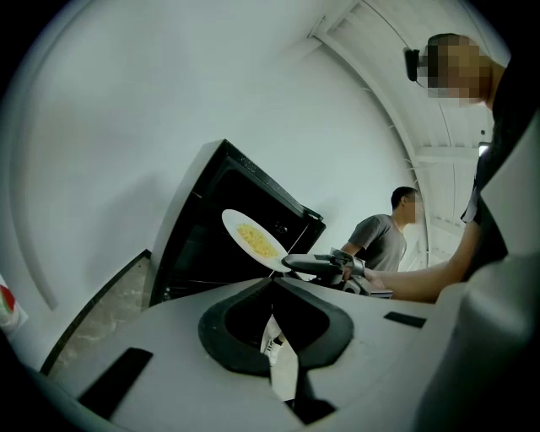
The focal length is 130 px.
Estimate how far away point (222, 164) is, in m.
0.207
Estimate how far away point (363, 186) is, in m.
1.206
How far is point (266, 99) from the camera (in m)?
0.790
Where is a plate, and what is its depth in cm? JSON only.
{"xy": [231, 218], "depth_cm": 21.6}
